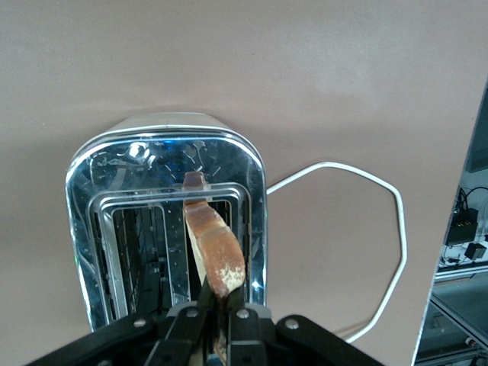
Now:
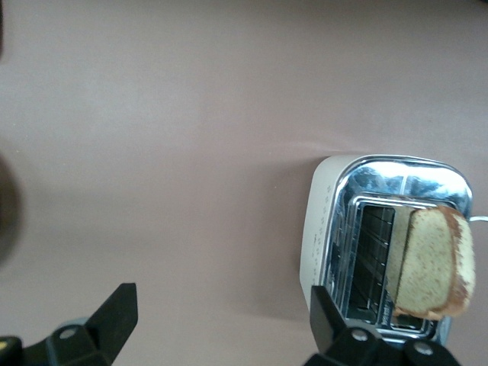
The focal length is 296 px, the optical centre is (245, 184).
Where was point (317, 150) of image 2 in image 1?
[112, 111]
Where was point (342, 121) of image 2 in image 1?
[138, 66]
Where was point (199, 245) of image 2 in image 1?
out of view
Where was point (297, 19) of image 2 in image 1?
out of view
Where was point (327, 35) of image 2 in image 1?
out of view
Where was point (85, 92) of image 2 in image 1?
out of view
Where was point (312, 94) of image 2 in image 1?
[82, 28]
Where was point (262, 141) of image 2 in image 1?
[26, 108]
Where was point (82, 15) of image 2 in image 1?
out of view
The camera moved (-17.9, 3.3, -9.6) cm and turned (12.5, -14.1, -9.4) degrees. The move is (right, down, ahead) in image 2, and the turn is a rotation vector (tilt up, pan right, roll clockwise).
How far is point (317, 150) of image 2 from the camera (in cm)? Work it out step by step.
Match in image 1: (112, 111)
Lens distortion: small
With the camera's turn undone = (112, 111) rotated by (-12.5, 14.1, 9.4) degrees = (202, 167)
Shift in x = 202 - 317 = -115 px
Pixels from centre = 202 - 245 = -43 px
Depth = (focal length * move right - pixels from centre * move ahead) / shift = (296 * (-17.9) - (-43) * (-9.6)) / (-115) = (-5298.4 - 412.8) / (-115) = -5711.2 / (-115) = 49.7 cm
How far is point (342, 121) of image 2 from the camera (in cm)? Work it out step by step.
Match in image 1: (138, 66)
Lens distortion: small
With the camera's turn undone = (138, 66) rotated by (-12.5, 14.1, 9.4) degrees = (232, 131)
Shift in x = 232 - 342 = -110 px
Pixels from centre = 232 - 245 = -13 px
Depth = (focal length * move right - pixels from centre * move ahead) / shift = (296 * (-17.9) - (-13) * (-9.6)) / (-110) = (-5298.4 - 124.8) / (-110) = -5423.2 / (-110) = 49.3 cm
